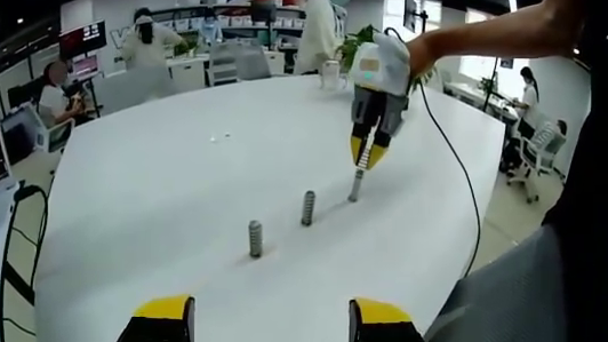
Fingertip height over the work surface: 14.0 centimeters
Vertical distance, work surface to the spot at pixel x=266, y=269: 0.0 centimeters
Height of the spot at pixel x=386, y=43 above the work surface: 26.1 centimeters
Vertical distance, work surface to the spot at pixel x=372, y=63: 23.2 centimeters
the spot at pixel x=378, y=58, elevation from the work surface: 24.1 centimeters
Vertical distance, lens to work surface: 25.6 centimeters
